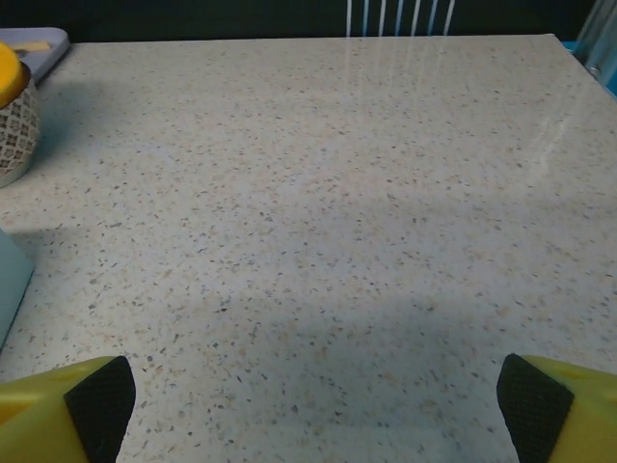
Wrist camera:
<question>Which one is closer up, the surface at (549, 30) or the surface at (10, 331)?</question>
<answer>The surface at (10, 331).</answer>
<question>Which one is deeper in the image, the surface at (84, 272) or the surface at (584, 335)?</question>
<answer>The surface at (84, 272).</answer>
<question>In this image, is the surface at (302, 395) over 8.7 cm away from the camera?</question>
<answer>Yes.</answer>
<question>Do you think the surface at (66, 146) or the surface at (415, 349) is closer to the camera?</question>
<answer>The surface at (415, 349).</answer>
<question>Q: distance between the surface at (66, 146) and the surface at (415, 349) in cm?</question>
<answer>30.8 cm.</answer>
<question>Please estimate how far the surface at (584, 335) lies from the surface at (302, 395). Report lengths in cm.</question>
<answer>14.7 cm.</answer>
